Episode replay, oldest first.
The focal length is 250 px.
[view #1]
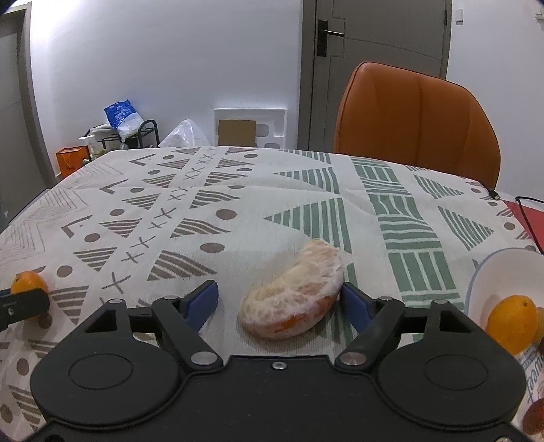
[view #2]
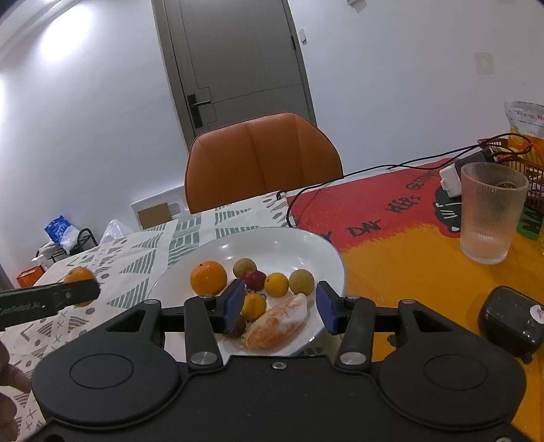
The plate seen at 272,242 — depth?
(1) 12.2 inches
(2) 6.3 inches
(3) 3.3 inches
(1)
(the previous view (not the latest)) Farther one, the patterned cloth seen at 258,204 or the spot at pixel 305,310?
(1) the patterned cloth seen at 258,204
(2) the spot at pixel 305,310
(1)
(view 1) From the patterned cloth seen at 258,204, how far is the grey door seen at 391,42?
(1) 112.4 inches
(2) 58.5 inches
(2)
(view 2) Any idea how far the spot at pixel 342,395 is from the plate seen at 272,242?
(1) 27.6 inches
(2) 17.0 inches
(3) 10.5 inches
(3)
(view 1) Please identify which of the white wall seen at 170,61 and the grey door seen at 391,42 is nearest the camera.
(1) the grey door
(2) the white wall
(1)
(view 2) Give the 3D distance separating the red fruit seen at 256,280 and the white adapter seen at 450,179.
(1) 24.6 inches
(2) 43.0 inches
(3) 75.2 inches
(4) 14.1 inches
(4)
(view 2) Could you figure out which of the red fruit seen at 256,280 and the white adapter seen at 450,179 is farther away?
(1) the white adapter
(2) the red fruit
(1)
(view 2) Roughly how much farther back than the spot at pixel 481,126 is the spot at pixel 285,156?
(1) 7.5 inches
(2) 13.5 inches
(2)
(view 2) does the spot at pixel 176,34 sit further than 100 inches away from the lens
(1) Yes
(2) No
(2)
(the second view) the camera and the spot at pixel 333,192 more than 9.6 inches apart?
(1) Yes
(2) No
(1)
